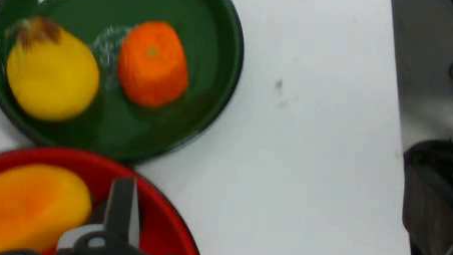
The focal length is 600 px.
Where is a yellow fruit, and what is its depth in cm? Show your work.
Pixel: (51, 68)
Endpoints: (52, 22), (52, 119)
Span in pixels = 119 - 22 = 97 px
Real span: about 7.9 cm
Distance = focal length * real span / span in pixels = 600 * 7.9 / 97 = 48.9 cm
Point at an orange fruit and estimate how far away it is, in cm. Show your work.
Pixel: (151, 63)
Endpoints: (137, 26), (165, 102)
Span in pixels = sqrt((165 - 137)^2 + (102 - 26)^2) = 81 px
Real span: about 6.9 cm
Distance = focal length * real span / span in pixels = 600 * 6.9 / 81 = 51.1 cm
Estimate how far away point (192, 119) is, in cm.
51.5
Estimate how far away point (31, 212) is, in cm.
43.3
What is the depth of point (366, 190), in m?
0.509
